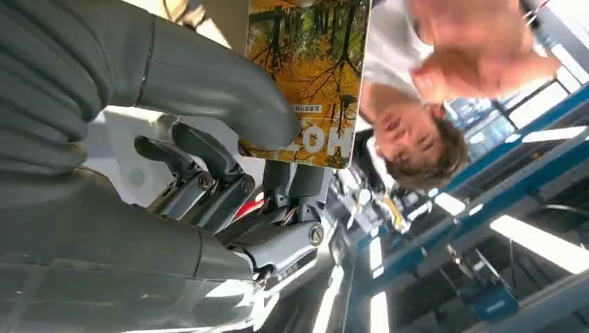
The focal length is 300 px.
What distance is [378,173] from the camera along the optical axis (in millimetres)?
2067

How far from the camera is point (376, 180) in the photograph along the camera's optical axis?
2.09 metres

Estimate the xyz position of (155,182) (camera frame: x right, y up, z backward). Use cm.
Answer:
(-67.4, -6.4, -144.4)

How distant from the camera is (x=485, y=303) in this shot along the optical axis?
6.408ft

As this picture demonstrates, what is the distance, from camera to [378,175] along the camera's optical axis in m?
2.07

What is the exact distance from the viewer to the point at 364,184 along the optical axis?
2.09 meters

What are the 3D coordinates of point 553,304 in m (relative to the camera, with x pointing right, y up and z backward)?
(1.691, -0.893, -1.951)

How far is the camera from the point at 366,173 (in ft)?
6.92

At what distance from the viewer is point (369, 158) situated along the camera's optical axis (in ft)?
6.83

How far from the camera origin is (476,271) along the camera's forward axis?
1965 millimetres

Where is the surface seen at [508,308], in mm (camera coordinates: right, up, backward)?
(1363, -895, -1903)

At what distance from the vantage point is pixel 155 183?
144.4cm
